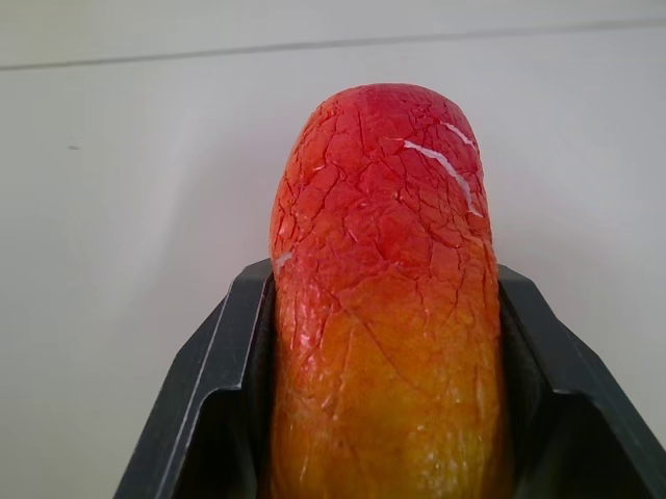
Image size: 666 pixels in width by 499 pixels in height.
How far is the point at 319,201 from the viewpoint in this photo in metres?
0.07

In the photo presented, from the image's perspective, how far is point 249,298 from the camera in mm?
68

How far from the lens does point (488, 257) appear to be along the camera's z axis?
7.0cm

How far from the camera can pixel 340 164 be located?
0.243 ft

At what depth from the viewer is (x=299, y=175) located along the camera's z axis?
77 millimetres

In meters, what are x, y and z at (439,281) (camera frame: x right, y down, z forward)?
(0.017, 0.005, 0.063)

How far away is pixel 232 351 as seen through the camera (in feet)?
0.20

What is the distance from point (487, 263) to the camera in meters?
0.07

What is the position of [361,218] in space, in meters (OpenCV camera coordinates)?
(0.006, -0.005, 0.067)

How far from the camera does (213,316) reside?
0.07 metres

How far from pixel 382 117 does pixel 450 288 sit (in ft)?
0.12

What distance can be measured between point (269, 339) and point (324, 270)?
0.01 metres

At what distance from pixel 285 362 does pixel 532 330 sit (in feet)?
0.12

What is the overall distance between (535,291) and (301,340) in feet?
0.13

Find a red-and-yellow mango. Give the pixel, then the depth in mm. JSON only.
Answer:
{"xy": [386, 301], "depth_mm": 60}
